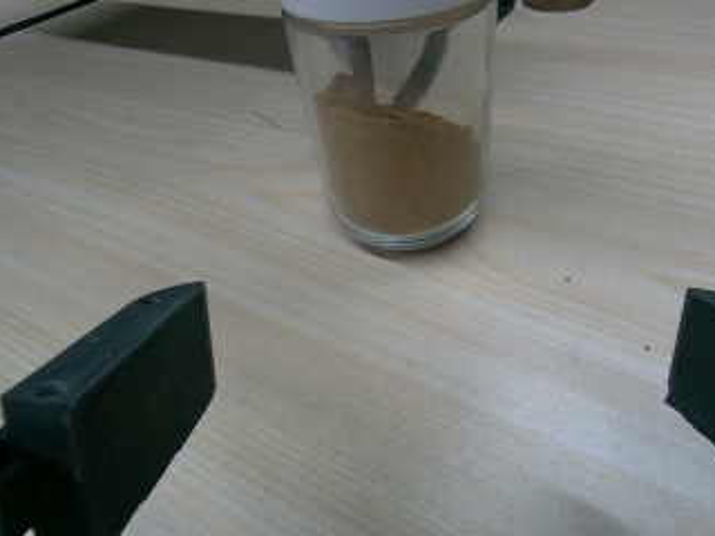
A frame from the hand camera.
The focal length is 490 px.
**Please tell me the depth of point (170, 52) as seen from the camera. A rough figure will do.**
38 centimeters.

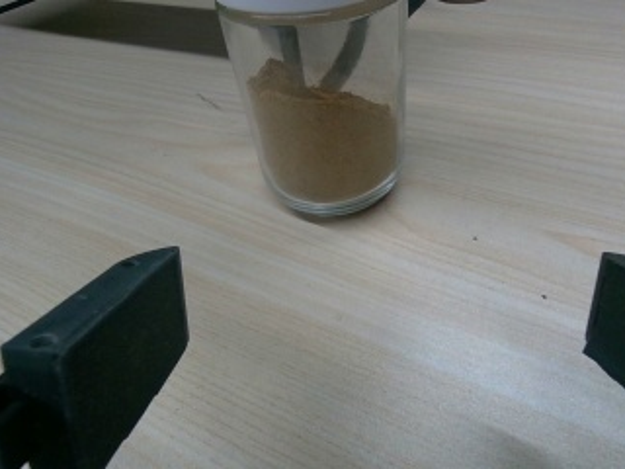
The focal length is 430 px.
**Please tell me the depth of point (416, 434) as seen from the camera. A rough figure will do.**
12 centimeters.

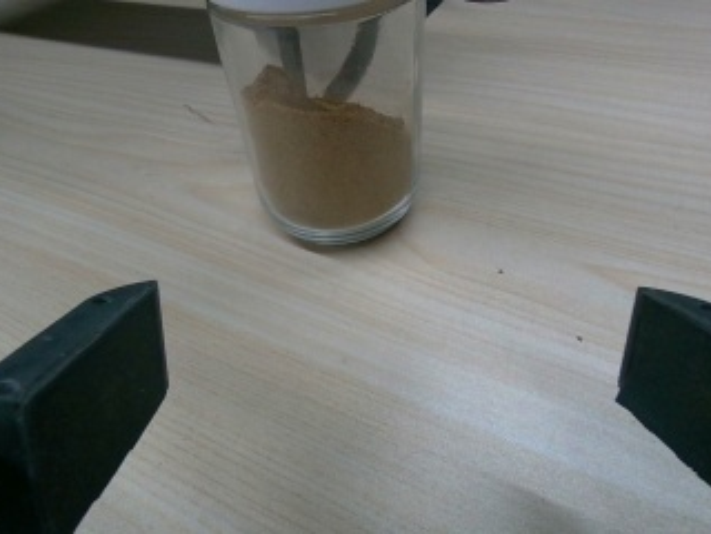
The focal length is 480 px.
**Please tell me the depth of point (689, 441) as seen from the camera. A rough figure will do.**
8 centimeters.

